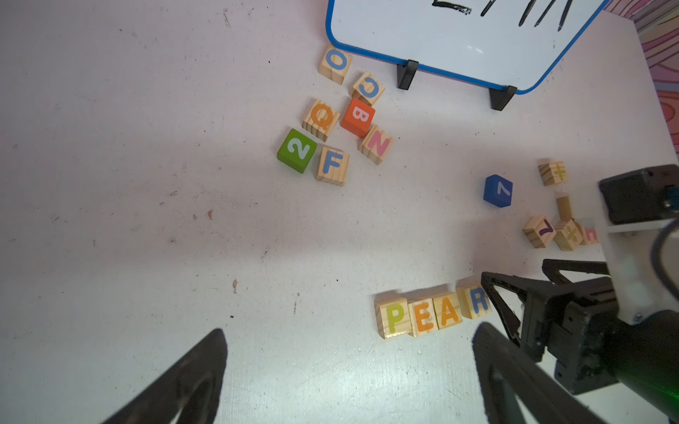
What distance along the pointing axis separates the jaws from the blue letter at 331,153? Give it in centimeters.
17.8 cm.
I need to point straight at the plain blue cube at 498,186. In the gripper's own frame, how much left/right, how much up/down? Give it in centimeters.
Right: 19.8 cm, down: 2.4 cm.
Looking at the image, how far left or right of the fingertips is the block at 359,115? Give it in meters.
Right: 0.021 m.
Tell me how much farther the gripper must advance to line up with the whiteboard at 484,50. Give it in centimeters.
27.3 cm.
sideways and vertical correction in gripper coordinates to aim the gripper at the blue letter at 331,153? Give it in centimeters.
Left: 1.0 cm, up: 2.5 cm.
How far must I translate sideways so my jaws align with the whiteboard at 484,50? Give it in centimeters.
Right: 17.3 cm.
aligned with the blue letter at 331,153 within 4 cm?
Yes.
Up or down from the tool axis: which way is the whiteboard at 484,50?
Up.
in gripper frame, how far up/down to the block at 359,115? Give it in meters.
Up: 0.055 m.
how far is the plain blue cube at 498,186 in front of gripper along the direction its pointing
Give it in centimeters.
21.6 cm.
